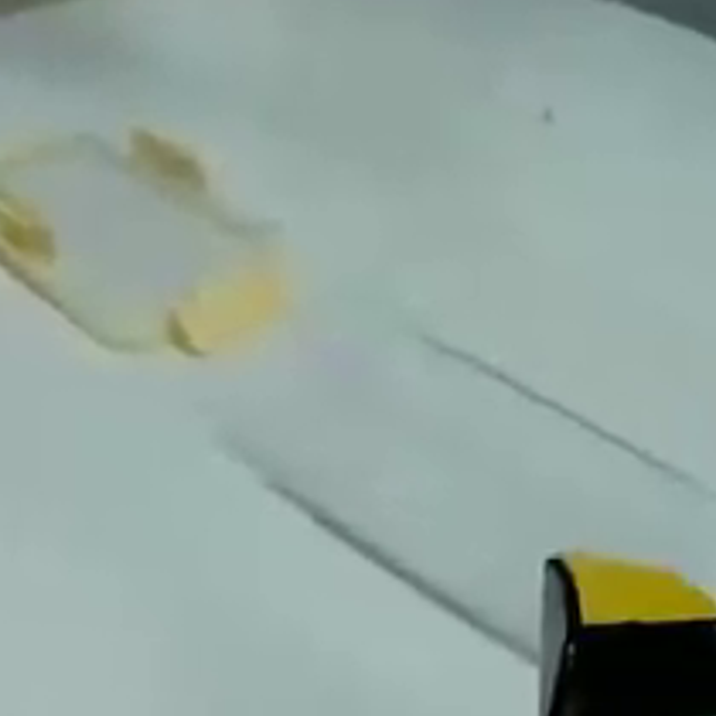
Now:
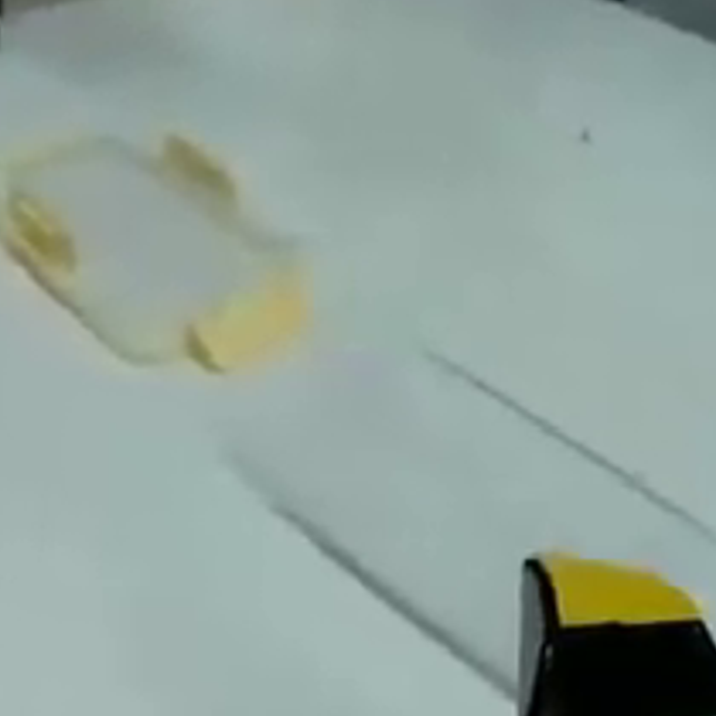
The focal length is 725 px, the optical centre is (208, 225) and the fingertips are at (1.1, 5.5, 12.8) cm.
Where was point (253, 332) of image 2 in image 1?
[231, 316]
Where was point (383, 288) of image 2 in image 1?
[358, 268]
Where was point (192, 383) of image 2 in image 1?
[174, 368]
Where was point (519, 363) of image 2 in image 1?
[502, 338]
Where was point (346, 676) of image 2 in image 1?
[355, 651]
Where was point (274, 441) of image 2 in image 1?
[260, 420]
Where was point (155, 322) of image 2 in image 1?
[135, 310]
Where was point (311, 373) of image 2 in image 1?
[293, 353]
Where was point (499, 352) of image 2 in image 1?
[481, 328]
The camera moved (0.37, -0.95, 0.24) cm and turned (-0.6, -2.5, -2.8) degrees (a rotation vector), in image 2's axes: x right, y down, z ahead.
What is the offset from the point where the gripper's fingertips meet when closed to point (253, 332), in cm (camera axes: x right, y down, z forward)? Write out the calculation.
Match in image 1: (231, 316)
Lens distortion: small
Corrected for the turn = (231, 316) rotated by (0.6, 2.5, 2.8) degrees = (258, 310)
Shift in y = 310 - 332 = -22 px
Pixels from centre = 310 - 225 = 85 px
Depth = (focal length × move down - pixels from centre × move ahead) / shift = (725 × (-0.95) - 85 × 0.24) / (-22) = (-688.75 - 20.4) / (-22) = -709.15 / (-22) = 32.2 cm
Right of the camera = (x - centre x) × depth / focal length = (253 - 208) × 32.2 / 725 = 2.0 cm
Down from the camera = (y - centre y) × depth / focal length = (332 - 225) × 32.2 / 725 = 4.8 cm
Offset = (right, down, depth) - fingertips = (2.0, 4.8, 32.2) - (1.1, 5.5, 12.8) = (0.9, -0.7, 19.4) cm
Would closing now pinch that exact spot? no
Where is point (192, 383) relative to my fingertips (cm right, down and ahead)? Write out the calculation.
Match in image 1: (174, 368)
Lens distortion: small
Corrected for the turn = (174, 368) rotated by (0.6, 2.5, 2.8) degrees = (199, 359)
Shift in y = 359 - 383 = -24 px
Pixels from centre = 359 - 225 = 134 px
Depth = (focal length × move down - pixels from centre × move ahead) / shift = (725 × (-0.95) - 134 × 0.24) / (-24) = (-688.75 - 32.16) / (-24) = -720.91 / (-24) = 30.0 cm
Right of the camera = (x - centre x) × depth / focal length = (192 - 208) × 30.0 / 725 = -0.7 cm
Down from the camera = (y - centre y) × depth / focal length = (383 - 225) × 30.0 / 725 = 6.5 cm
Offset = (right, down, depth) - fingertips = (-0.7, 6.5, 30.0) - (1.1, 5.5, 12.8) = (-1.8, 1.0, 17.2) cm
Would closing now pinch that exact spot? no
